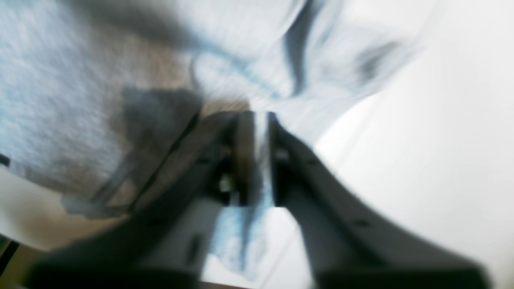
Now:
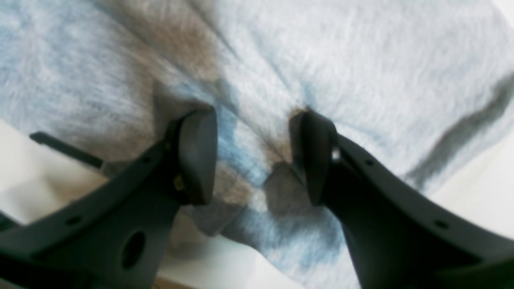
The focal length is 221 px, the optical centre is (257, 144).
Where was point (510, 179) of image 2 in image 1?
[380, 156]
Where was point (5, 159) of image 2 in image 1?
out of view
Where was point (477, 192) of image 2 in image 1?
[357, 168]
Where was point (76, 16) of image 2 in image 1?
out of view
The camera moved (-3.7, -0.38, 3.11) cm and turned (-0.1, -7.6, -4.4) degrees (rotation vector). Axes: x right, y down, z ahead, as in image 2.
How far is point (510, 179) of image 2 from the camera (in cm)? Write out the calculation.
Same point in image 1: (380, 156)
Lens distortion: too large to triangulate
Depth: about 13.8 cm
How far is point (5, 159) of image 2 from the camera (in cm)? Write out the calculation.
Same point in image 1: out of view, so can't triangulate
Depth: about 11.6 cm
